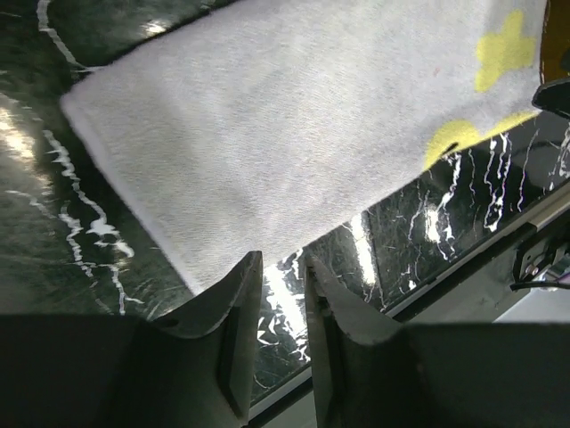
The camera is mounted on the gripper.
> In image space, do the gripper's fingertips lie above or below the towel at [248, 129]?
below
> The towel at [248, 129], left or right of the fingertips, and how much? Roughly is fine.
left by 2 cm
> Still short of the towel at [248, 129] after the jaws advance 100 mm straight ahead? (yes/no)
no
